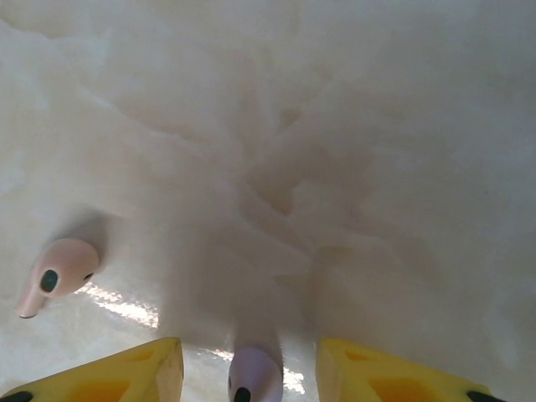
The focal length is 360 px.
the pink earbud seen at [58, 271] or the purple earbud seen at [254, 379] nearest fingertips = The purple earbud.
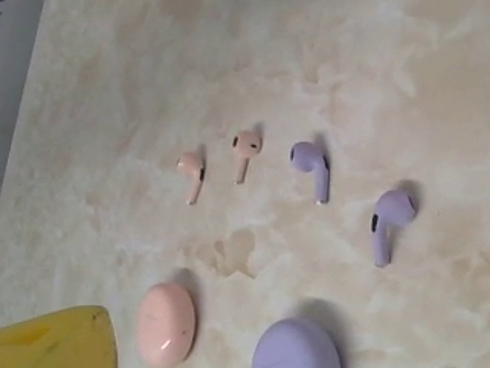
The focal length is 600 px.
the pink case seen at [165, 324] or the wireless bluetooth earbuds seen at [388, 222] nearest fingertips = The wireless bluetooth earbuds.
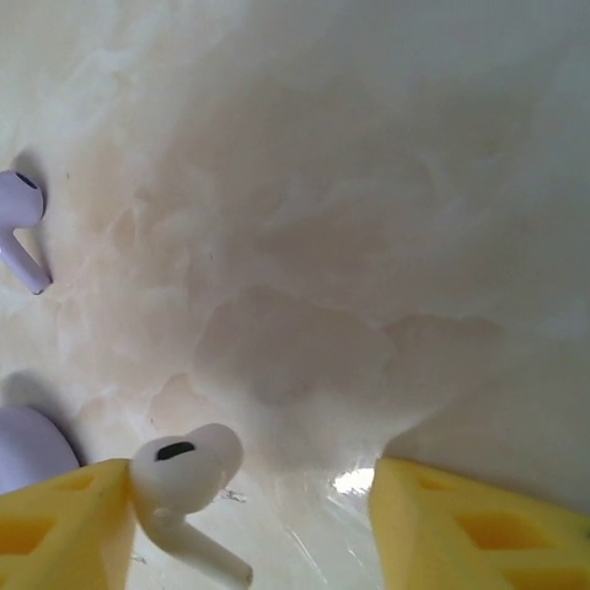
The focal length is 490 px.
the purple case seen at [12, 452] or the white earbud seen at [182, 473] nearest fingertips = The white earbud.
